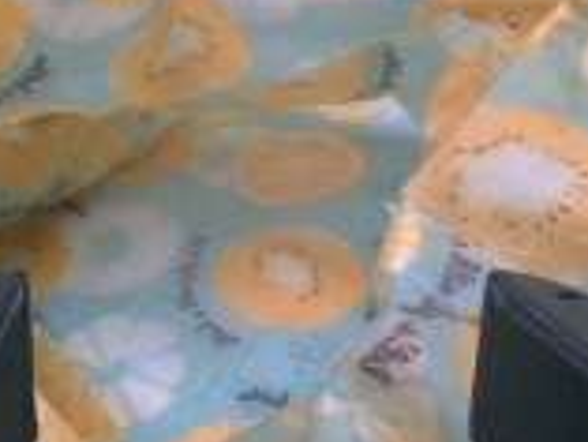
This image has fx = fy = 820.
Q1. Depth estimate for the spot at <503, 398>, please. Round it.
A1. Roughly 9 centimeters.

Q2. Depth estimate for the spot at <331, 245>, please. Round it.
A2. Roughly 25 centimeters.

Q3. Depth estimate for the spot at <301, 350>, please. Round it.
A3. Roughly 23 centimeters.

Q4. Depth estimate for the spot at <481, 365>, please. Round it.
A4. Roughly 10 centimeters.

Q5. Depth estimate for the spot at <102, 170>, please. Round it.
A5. Roughly 27 centimeters.

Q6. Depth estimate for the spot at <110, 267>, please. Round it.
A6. Roughly 25 centimeters.

